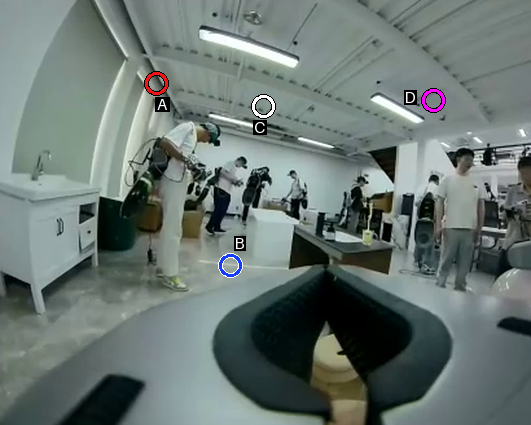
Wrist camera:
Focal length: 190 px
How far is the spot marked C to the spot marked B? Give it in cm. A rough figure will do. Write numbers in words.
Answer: Three hundred forty-four centimetres.
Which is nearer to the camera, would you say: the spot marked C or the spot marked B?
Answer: The spot marked B.
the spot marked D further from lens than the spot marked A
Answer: No.
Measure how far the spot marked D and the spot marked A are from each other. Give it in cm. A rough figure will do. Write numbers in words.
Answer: Five hundred sixteen centimetres.
